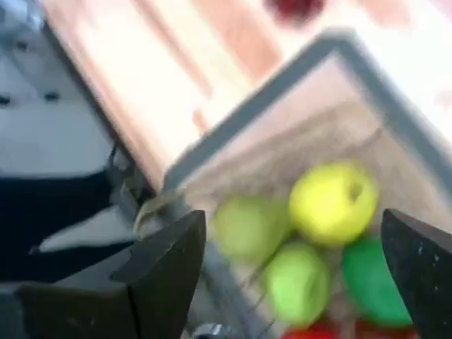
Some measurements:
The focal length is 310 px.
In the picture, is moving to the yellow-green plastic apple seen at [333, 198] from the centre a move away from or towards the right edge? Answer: towards
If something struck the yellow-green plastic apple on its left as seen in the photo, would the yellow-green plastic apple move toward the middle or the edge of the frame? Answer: the edge
